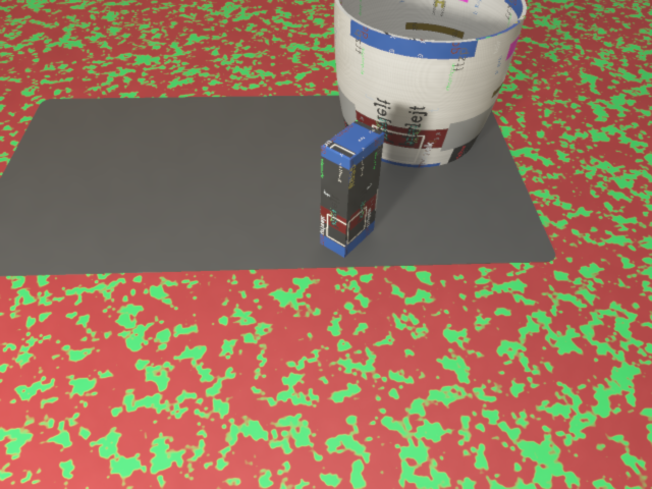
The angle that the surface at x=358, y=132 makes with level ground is 0 degrees.
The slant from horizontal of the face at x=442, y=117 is 84 degrees.
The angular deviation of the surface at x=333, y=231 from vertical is 0 degrees.
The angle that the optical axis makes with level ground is 46 degrees.
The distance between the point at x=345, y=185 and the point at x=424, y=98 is 4.2 inches.
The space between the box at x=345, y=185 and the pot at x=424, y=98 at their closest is 2.4 inches.
